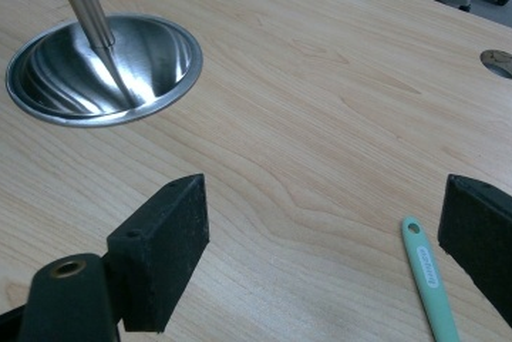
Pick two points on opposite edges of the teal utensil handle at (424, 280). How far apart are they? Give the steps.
Physical span ≈ 1.3 cm
Opposite edges: (417, 283), (439, 277)
Apparent span = √((439 − 417)² + (283 − 277)²) = 23 px
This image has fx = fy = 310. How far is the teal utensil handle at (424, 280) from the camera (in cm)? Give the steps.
Depth = focal length × physical span / apparent span = 310 × 1.3 / 23 = 17.5 cm
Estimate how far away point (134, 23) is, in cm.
28.3
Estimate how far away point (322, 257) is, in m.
0.181
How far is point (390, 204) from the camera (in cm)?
20.7
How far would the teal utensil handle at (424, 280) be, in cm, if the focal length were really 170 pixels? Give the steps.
Depth = focal length × physical span / apparent span = 170 × 1.3 / 23 = 9.6 cm
